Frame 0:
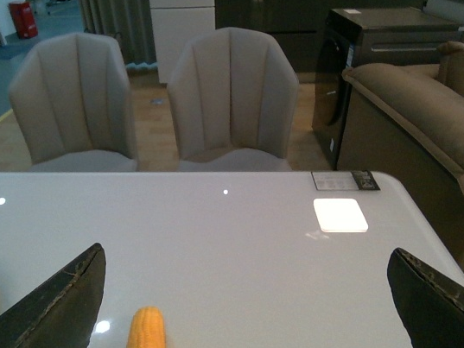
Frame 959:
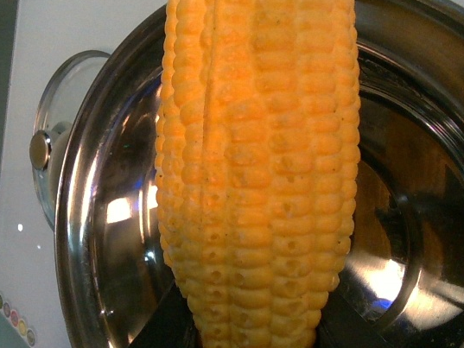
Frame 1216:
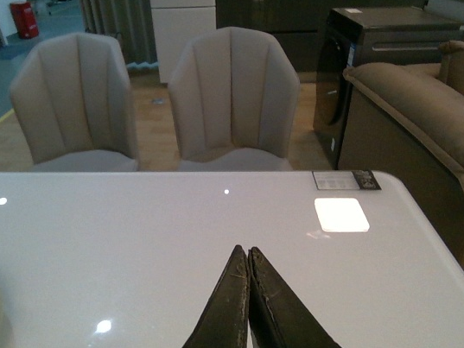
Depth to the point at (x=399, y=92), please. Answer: That's 140 cm.
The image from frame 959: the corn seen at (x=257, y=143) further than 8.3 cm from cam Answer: Nope.
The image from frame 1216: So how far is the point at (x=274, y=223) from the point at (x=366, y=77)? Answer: About 125 cm, straight-line.
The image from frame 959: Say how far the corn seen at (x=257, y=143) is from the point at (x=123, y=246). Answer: ~18 cm
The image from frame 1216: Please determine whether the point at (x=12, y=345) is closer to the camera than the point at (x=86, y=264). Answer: Yep.
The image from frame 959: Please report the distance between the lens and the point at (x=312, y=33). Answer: The depth is 7 cm.
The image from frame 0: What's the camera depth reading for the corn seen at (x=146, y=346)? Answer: The corn seen at (x=146, y=346) sits about 38 cm away.
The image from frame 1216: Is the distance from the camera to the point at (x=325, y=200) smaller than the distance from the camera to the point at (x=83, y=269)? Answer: Nope.
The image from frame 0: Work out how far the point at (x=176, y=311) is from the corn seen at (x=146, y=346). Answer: The distance is about 10 cm.
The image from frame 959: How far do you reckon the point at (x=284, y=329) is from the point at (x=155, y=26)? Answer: Approximately 14 cm.
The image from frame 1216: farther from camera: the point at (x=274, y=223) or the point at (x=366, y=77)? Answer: I think the point at (x=366, y=77).
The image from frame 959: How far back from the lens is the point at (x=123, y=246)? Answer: The point at (x=123, y=246) sits about 22 cm away.
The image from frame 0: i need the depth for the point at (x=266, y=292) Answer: Its depth is about 52 cm.
